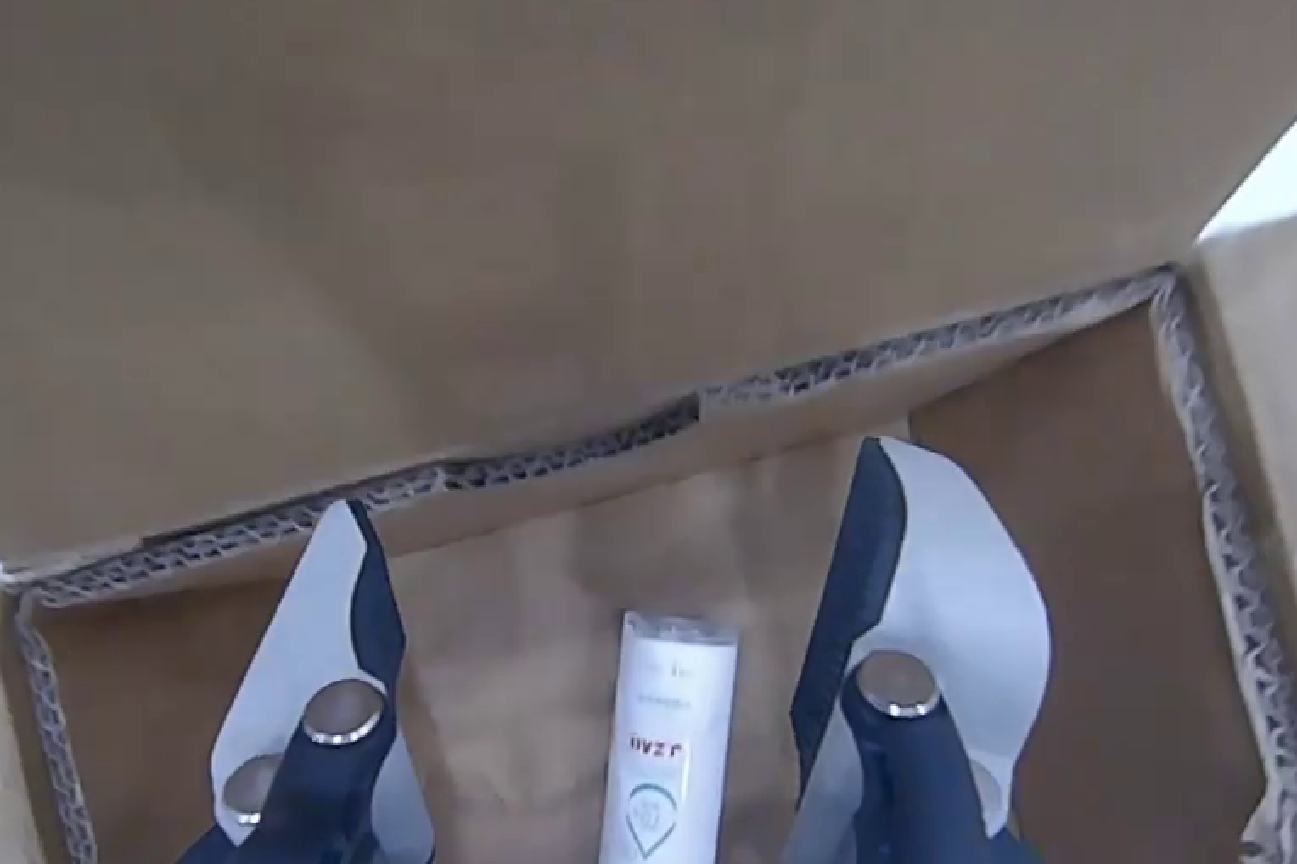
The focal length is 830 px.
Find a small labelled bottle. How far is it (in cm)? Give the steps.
Pixel: (676, 666)
Edges: (605, 815), (718, 826)
Span in pixels = sqrt((718 - 605)**2 + (826 - 815)**2) = 114 px
Actual span ~ 3.6 cm
Depth = focal length * actual span / span in pixels = 830 * 3.6 / 114 = 26.2 cm
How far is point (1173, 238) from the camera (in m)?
0.146
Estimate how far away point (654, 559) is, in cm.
30.3
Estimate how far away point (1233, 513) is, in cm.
14.9
